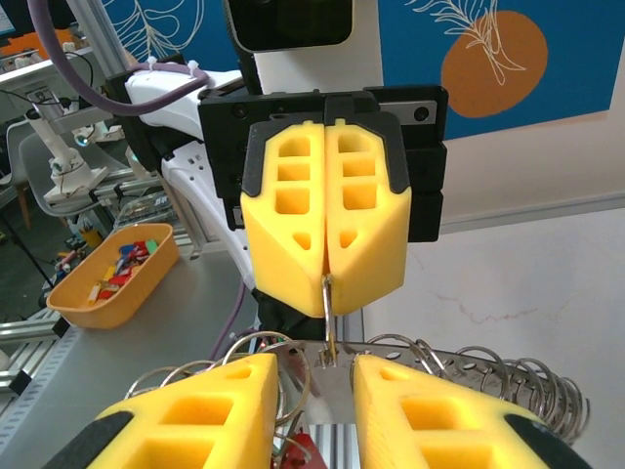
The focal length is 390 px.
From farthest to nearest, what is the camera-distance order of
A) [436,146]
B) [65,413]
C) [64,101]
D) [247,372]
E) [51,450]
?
1. [64,101]
2. [65,413]
3. [51,450]
4. [436,146]
5. [247,372]

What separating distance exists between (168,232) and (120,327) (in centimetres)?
21.0

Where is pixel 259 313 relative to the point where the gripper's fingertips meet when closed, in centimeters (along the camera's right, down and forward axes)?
(-6.4, 6.2, 37.5)

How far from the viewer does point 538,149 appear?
687 millimetres

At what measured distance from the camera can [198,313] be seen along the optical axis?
2.166 feet

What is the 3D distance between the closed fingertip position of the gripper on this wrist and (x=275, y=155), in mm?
66

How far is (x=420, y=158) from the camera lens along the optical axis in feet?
0.52

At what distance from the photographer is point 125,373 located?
588 mm

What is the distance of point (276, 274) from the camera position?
0.352ft

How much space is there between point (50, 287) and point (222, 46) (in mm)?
2393

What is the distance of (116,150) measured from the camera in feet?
4.18

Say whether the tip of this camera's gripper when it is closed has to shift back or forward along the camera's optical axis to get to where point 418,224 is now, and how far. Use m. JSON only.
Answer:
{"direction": "forward", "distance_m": 0.076}

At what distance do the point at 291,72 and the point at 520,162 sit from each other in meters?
0.68

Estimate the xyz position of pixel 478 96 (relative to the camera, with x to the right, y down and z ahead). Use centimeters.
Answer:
(27.9, -23.0, 63.5)

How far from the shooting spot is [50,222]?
322.5 centimetres

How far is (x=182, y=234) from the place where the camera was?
0.88 m

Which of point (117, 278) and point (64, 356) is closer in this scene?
point (64, 356)

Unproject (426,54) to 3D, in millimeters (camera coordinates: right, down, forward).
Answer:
(182, -284, 600)

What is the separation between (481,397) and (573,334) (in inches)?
19.89

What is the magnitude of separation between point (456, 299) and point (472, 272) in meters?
0.06

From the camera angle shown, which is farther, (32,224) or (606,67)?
(32,224)

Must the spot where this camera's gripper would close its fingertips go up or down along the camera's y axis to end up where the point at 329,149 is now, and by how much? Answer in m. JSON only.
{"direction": "up", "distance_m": 0.061}

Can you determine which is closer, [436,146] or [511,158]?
[436,146]

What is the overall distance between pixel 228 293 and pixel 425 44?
52.3cm

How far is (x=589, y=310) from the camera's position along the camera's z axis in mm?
492

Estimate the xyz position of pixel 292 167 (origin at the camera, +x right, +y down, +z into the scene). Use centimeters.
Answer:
(-0.6, -2.1, 11.9)

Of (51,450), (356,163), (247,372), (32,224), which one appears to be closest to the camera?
(247,372)
